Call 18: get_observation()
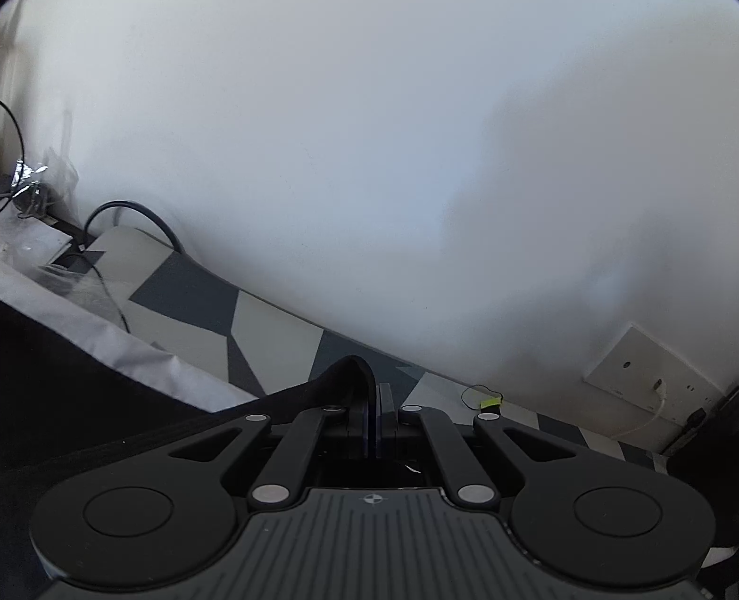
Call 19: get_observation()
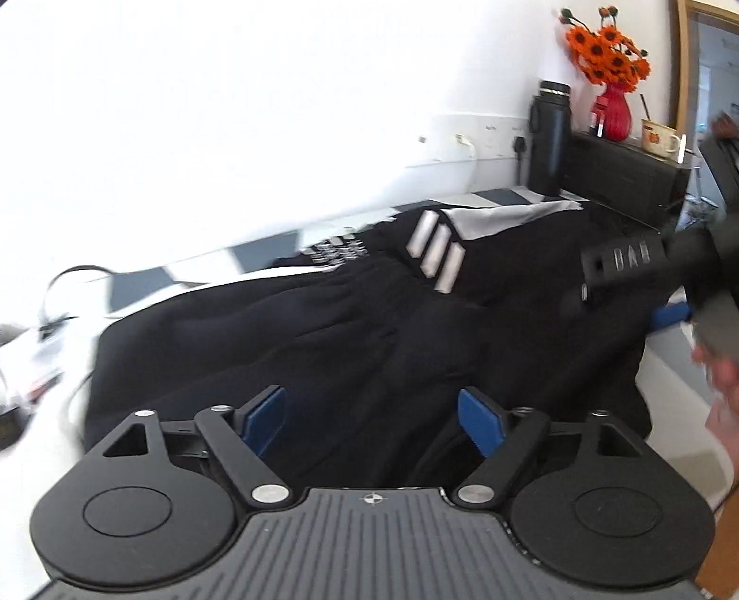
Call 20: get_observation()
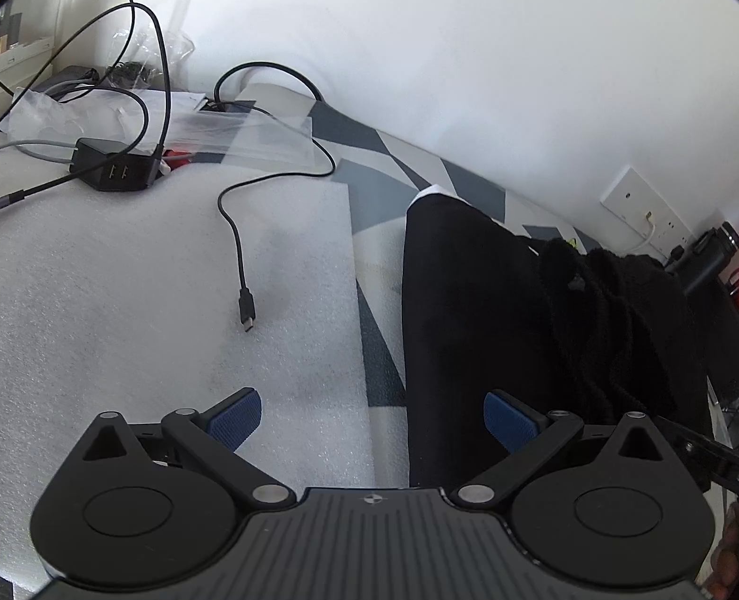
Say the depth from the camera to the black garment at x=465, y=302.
20 cm
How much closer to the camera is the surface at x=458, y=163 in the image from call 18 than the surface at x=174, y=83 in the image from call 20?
6 cm
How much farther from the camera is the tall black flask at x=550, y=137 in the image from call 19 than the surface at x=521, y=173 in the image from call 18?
32 cm
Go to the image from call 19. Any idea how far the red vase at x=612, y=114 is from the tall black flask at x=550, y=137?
23 cm
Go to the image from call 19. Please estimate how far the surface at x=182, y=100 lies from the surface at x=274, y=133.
13 cm
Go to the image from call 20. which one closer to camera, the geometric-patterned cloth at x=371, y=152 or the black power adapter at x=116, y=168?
The black power adapter
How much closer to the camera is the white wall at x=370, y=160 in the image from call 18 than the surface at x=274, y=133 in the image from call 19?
13 cm
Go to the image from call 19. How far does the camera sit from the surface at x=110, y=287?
36 cm
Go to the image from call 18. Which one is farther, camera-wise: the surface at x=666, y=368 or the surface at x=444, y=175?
The surface at x=666, y=368
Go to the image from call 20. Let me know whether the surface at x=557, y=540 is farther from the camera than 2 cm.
Yes
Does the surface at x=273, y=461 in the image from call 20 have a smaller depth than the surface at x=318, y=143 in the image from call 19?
Yes
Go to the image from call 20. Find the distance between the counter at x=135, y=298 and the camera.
15 cm
